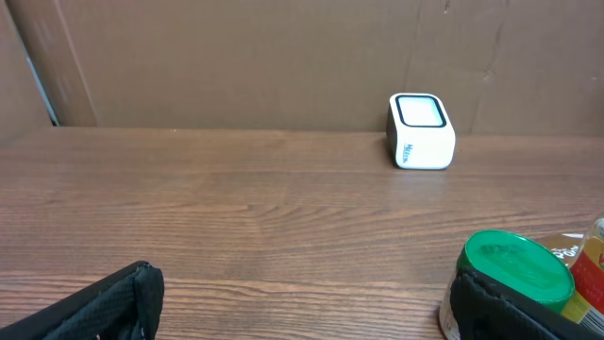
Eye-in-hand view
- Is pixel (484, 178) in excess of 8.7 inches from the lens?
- Yes
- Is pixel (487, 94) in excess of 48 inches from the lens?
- No
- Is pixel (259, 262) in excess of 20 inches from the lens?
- No
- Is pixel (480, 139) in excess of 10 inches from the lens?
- Yes
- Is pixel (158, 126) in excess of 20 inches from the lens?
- Yes
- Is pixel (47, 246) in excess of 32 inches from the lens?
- No
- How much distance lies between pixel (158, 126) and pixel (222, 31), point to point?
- About 10.2 inches.
